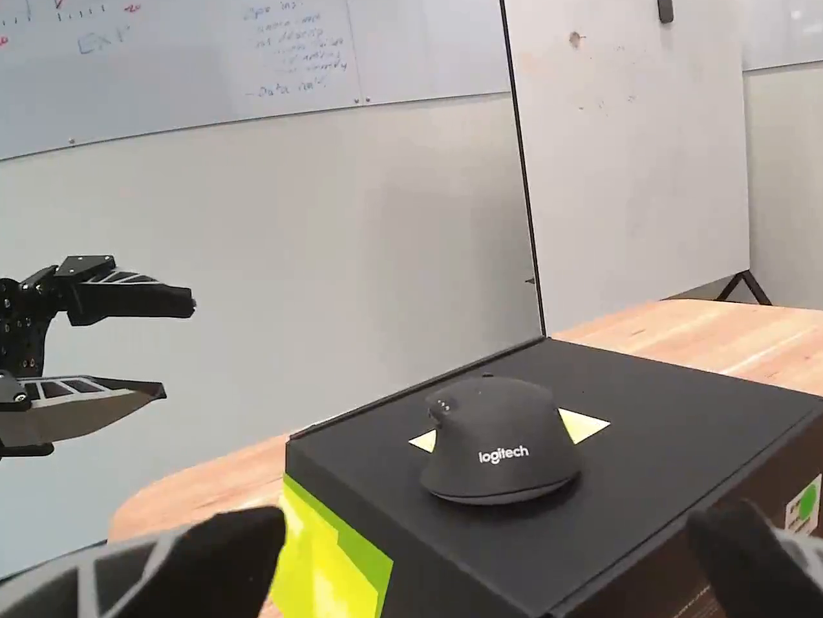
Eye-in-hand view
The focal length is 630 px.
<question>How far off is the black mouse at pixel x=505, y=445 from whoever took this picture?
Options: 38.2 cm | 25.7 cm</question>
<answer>25.7 cm</answer>
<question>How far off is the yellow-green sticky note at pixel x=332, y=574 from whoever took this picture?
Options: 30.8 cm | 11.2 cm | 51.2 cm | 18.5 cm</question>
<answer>30.8 cm</answer>
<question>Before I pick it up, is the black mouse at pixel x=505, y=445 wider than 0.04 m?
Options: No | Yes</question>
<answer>Yes</answer>
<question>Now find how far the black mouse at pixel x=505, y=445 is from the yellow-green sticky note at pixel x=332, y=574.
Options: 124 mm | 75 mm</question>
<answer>124 mm</answer>
